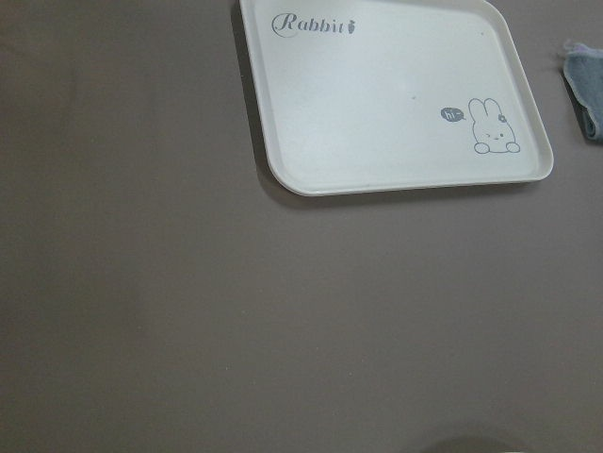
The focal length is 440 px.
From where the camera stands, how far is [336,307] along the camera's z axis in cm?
33.9

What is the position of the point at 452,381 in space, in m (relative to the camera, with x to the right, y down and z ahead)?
(0.121, 0.123, 0.352)

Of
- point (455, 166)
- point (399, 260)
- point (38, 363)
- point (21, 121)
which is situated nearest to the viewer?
point (38, 363)

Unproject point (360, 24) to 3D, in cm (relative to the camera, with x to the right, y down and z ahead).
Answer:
(5.8, -20.3, 43.5)

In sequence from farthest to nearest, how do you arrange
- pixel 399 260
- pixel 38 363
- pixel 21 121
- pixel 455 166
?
pixel 455 166 → pixel 399 260 → pixel 21 121 → pixel 38 363

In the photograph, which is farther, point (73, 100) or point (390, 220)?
point (390, 220)

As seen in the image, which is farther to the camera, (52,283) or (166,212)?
(166,212)

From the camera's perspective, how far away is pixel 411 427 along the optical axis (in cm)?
33.0

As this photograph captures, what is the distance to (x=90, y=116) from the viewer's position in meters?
0.321

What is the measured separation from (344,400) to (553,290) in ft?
0.782

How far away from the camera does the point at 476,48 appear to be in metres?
0.480

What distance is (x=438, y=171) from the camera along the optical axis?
0.410 m

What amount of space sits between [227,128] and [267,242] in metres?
0.098

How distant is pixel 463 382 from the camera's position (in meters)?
0.355

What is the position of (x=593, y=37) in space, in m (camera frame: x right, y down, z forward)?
(0.375, -0.247, 0.561)

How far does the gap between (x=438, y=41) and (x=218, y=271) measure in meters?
0.341

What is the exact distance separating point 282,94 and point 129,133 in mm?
131

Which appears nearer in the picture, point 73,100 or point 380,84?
point 73,100

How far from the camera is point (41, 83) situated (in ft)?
1.039

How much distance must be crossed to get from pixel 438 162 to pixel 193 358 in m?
0.278

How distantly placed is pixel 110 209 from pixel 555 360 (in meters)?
0.393

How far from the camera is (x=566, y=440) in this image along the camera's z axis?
0.371 meters

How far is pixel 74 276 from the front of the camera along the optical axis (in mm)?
286
